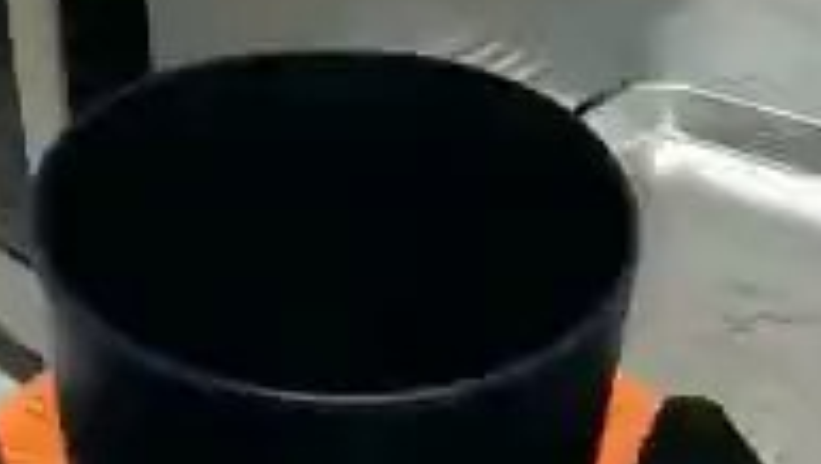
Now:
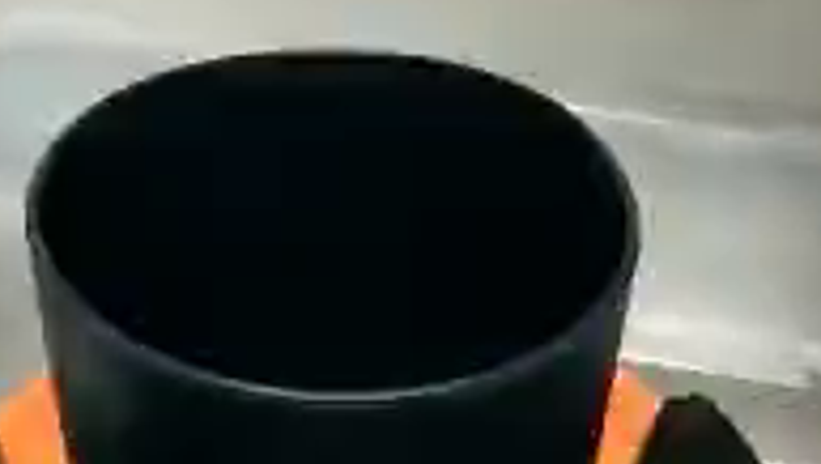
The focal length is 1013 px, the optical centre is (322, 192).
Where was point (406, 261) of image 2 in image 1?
moved
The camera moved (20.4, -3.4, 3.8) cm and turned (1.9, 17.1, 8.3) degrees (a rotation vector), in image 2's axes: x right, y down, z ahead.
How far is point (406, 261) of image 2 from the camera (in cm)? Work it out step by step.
In image 1: it moved, so can't triangulate
Depth ≈ 16.0 cm
